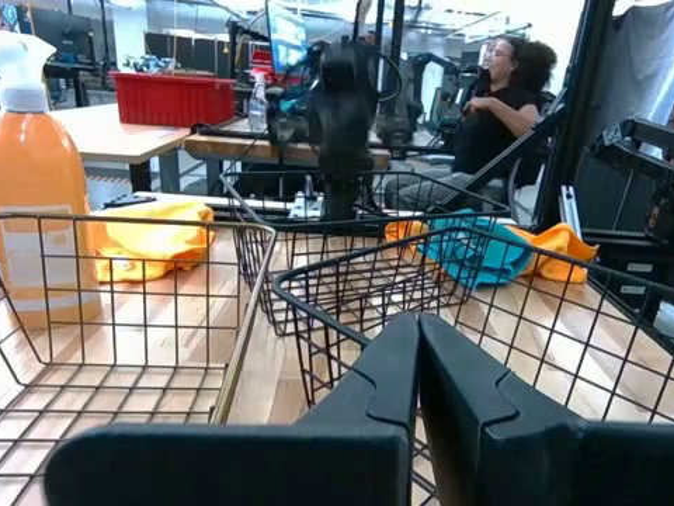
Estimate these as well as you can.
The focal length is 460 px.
Which is the far one, the spot at (649, 87) or the spot at (83, 194)?
Answer:
The spot at (649, 87)
Does the spot at (326, 104) fall at a range of less than 0.8m from the camera? (yes/no)
Answer:
Yes
The spot at (377, 342) and the spot at (152, 329): which of them is farther from the lens?
Answer:
The spot at (152, 329)
The spot at (504, 415) to the spot at (523, 440), how far (m)?
Answer:
0.009m
